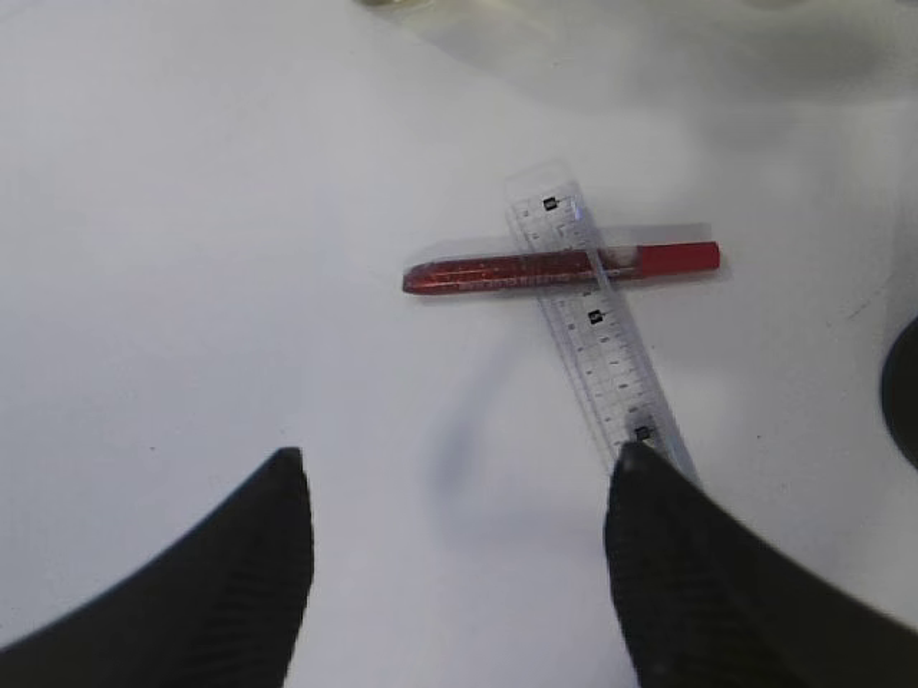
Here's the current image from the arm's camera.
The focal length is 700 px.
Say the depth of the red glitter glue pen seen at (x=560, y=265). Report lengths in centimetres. 28.8 centimetres.
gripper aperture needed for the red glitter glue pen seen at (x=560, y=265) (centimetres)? 1.4 centimetres.
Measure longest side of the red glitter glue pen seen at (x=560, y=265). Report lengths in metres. 0.130 metres.
